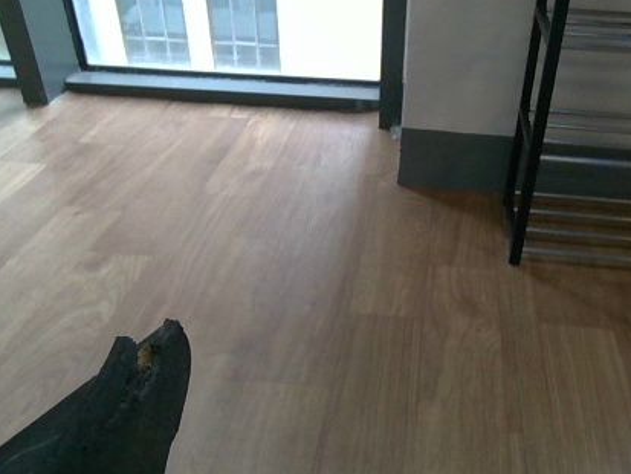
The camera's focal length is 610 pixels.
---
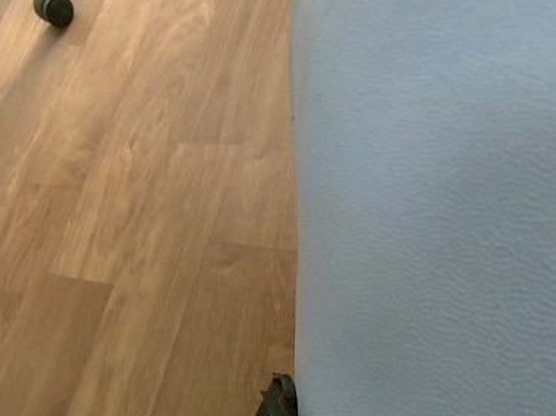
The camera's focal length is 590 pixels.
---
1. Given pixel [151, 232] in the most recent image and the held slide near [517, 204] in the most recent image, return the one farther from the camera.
pixel [151, 232] in the most recent image
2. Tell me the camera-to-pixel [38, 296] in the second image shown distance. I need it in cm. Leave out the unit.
70.5
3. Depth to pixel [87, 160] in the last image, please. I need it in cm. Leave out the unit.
77.8
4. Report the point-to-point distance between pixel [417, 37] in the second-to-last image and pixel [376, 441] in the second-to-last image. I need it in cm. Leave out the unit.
66.4
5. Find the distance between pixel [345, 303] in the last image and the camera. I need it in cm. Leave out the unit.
7.3
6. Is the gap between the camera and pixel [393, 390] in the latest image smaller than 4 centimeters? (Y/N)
N.
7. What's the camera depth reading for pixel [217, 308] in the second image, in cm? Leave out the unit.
60.8
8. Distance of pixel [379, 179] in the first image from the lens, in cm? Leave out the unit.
119.8
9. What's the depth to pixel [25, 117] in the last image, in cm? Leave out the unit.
86.2
